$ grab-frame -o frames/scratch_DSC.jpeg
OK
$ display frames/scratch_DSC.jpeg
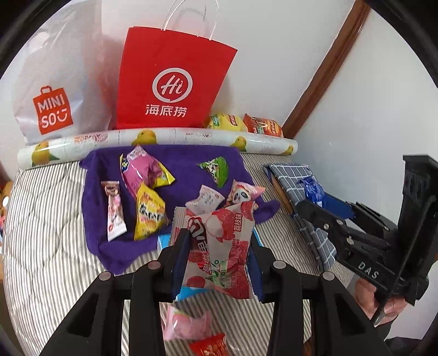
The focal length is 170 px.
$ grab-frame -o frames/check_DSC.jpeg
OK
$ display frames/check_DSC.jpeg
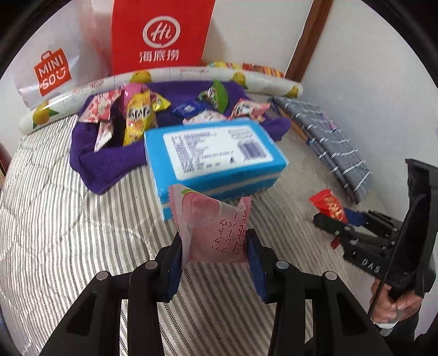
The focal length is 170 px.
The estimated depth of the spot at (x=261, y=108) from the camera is 28.2 centimeters.
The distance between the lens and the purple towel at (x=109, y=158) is 17.0 centimeters.
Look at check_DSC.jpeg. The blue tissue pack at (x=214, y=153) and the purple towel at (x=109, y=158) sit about 12.5 centimeters from each other.
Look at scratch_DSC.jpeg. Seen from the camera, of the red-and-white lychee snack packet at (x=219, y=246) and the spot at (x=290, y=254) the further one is the spot at (x=290, y=254).
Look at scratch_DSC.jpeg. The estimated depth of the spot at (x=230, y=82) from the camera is 45.2 centimeters.
